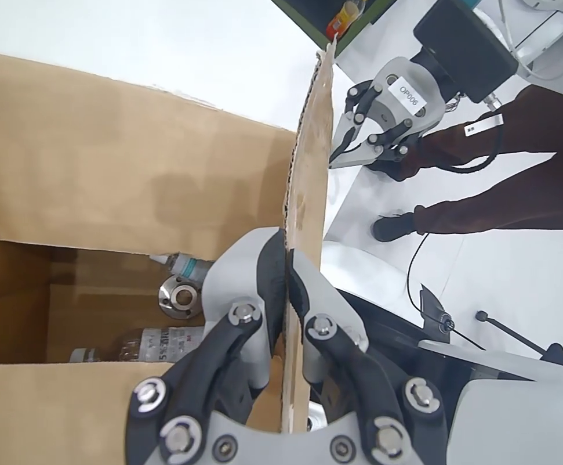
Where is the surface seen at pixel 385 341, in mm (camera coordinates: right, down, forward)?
(290, 302, 744)

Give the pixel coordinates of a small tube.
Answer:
(186,263)

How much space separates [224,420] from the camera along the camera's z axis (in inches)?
2.38

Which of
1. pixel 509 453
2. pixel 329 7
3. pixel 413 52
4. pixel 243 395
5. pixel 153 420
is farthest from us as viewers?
pixel 413 52

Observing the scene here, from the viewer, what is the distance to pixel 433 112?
261mm

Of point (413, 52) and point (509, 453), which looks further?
point (413, 52)

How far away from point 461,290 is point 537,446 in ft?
4.370

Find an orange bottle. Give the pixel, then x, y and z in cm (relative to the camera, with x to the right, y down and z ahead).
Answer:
(349, 13), at (23.0, -73.9, 95.1)

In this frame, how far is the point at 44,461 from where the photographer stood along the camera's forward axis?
15.1cm

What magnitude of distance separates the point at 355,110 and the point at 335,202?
18.1 cm

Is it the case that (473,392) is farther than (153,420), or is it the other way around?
(473,392)

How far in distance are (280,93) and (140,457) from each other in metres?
0.437

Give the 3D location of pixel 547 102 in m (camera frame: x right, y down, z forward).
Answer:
(0.622, -0.307, 0.614)

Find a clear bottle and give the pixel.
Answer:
[157,342]

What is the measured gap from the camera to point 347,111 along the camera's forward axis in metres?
0.275

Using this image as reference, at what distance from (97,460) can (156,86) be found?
0.376 metres

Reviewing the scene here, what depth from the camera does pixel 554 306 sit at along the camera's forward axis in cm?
171.2

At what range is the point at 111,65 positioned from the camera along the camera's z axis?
0.328 meters

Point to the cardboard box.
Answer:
(100, 135)

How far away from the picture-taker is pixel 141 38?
13.49 inches

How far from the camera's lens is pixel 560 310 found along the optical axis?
1.739 metres
